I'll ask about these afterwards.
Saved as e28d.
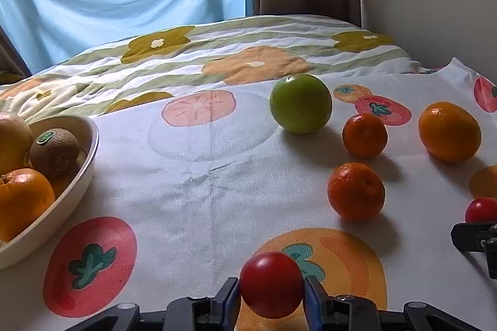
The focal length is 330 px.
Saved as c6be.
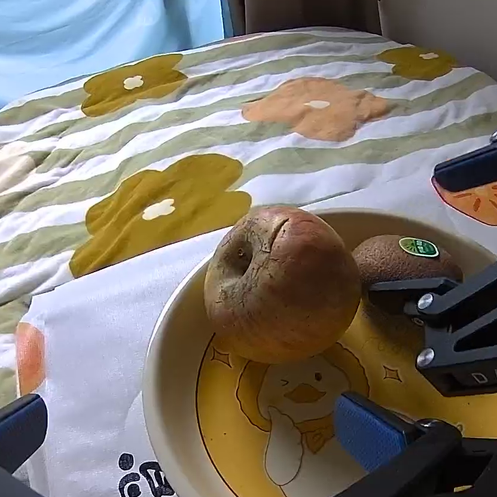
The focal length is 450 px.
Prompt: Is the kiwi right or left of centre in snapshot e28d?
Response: Left

